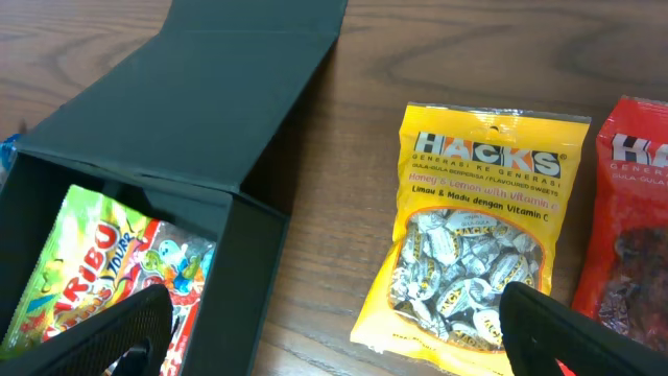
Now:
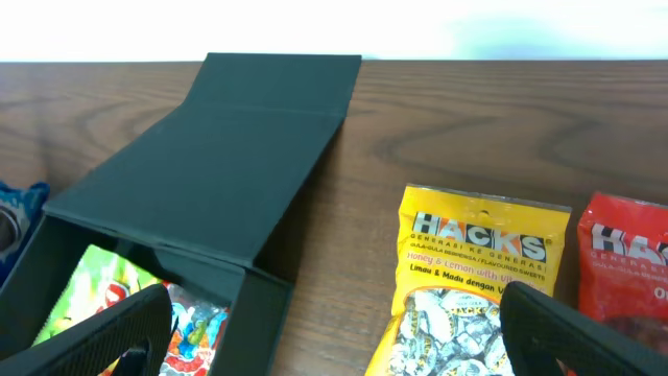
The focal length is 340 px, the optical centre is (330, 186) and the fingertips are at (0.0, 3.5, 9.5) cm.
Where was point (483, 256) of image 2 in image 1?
[492, 174]
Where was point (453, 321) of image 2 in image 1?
[458, 243]
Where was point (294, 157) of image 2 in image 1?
[283, 79]
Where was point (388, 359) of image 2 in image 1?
[390, 283]
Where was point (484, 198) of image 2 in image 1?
[493, 114]
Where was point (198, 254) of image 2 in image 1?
[182, 182]
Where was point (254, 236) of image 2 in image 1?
[240, 160]
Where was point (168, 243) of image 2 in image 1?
[149, 173]
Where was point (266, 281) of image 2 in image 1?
[258, 210]
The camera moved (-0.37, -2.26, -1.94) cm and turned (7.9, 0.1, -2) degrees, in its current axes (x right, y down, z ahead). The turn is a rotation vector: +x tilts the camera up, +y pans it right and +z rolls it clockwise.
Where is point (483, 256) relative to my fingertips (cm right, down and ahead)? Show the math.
In image 1: (492, 174)
Lens distortion: small
With the camera's turn undone = (492, 174) rotated by (-7.9, -0.1, 2) degrees = (492, 227)
Parallax in y = 227 − 256 = -29 px
Pixels from centre = 227 − 186 = 41 px
Depth = (focal length × move down − pixels from centre × move ahead) ÷ parallax = (340 × (-2.26) − 41 × (-1.94)) ÷ (-29) = (-768.4 − (-79.54)) ÷ (-29) = -688.86 ÷ (-29) = 23.8 cm
Right of the camera = (x − centre x) × depth ÷ focal length = (483 − 330) × 23.8 ÷ 340 = 10.7 cm
Down from the camera = (y − centre y) × depth ÷ focal length = (256 − 186) × 23.8 ÷ 340 = 4.9 cm
Offset = (right, down, depth) − fingertips = (10.7, 4.9, 23.8) − (0.0, 3.5, 9.5) = (10.7, 1.4, 14.3) cm
Would the fingertips close on that exact spot? no
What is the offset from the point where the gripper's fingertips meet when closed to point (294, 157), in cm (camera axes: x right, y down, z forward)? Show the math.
In image 1: (283, 79)
Lens distortion: small
With the camera's turn undone = (283, 79) rotated by (-7.9, -0.1, 2) degrees = (287, 127)
Parallax in y = 127 − 157 = -30 px
Pixels from centre = 127 − 186 = -59 px
Depth = (focal length × move down − pixels from centre × move ahead) ÷ parallax = (340 × (-2.26) − (-59) × (-1.94)) ÷ (-30) = (-768.4 − 114.46) ÷ (-30) = -882.86 ÷ (-30) = 29.4 cm
Right of the camera = (x − centre x) × depth ÷ focal length = (294 − 330) × 29.4 ÷ 340 = -3.1 cm
Down from the camera = (y − centre y) × depth ÷ focal length = (157 − 186) × 29.4 ÷ 340 = -2.5 cm
Offset = (right, down, depth) − fingertips = (-3.1, -2.5, 29.4) − (0.0, 3.5, 9.5) = (-3.1, -6.0, 19.9) cm
Would the fingertips close on that exact spot? no
